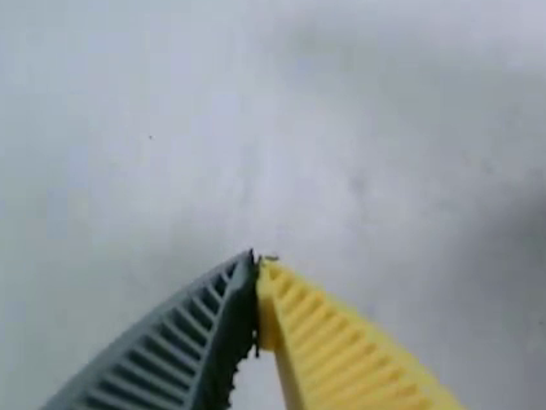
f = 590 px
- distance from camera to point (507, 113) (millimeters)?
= 209
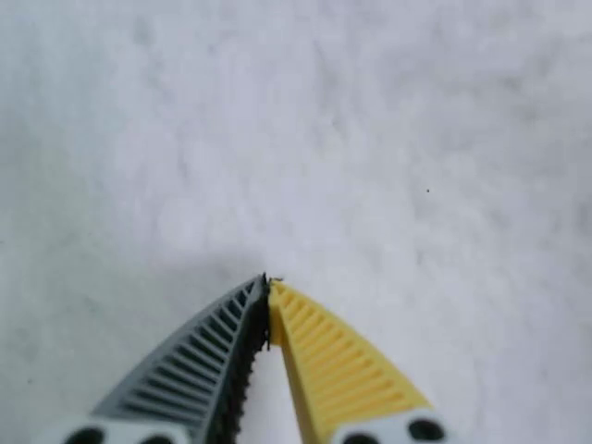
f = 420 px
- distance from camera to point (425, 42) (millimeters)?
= 139
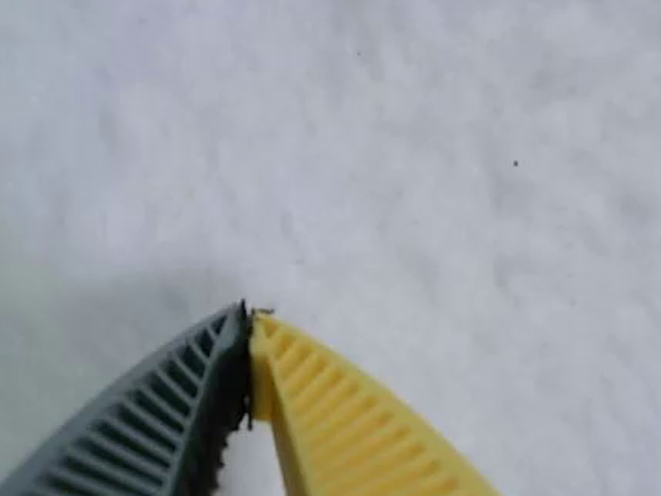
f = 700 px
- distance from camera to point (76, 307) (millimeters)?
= 133
